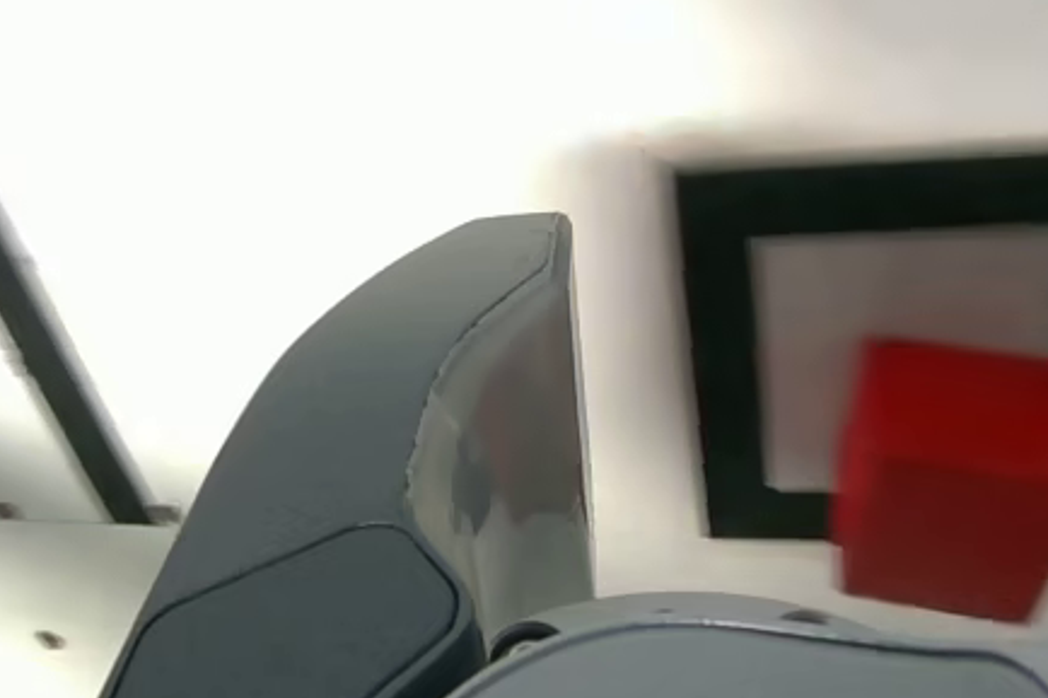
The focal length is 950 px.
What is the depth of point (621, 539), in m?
0.257
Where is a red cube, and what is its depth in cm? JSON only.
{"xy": [967, 489], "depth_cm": 17.6}
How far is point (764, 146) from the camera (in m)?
0.189
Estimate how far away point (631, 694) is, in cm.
5.8
